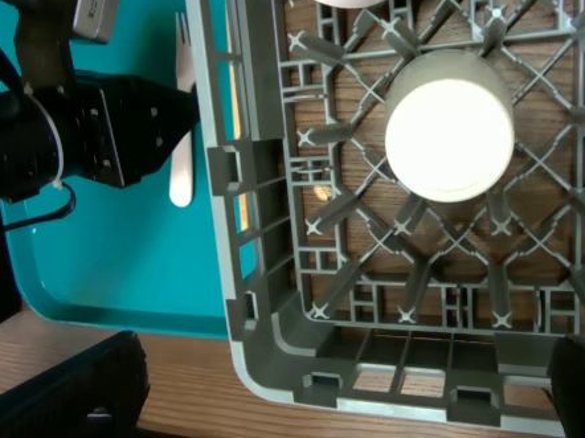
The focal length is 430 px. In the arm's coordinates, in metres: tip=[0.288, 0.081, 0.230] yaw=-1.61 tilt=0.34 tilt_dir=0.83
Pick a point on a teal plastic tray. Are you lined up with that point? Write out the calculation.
Teal plastic tray: at (115, 265)
Spot straight below the gripper: (434, 182)
Error right in the picture ≈ -0.308 m
Error up in the picture ≈ -0.100 m
Picture right, in the arm's axes = (cos(yaw), sin(yaw)) = (cos(-1.61), sin(-1.61)) = (-0.039, -0.999)
Picture up, in the arm's axes = (-sin(yaw), cos(yaw)) = (0.999, -0.039)
Move = error right × picture right + error up × picture up = -0.308 × (-0.039, -0.999) + (-0.100) × (0.999, -0.039) = (-0.088, 0.312) m
Target = tip + move = (0.288, 0.081) + (-0.088, 0.312) = (0.200, 0.393) m
Length of the move = √((-0.088)² + 0.312²) = 0.324 m
Lined up (within 0.02 m)? 0.324 ≥ 0.02, so no
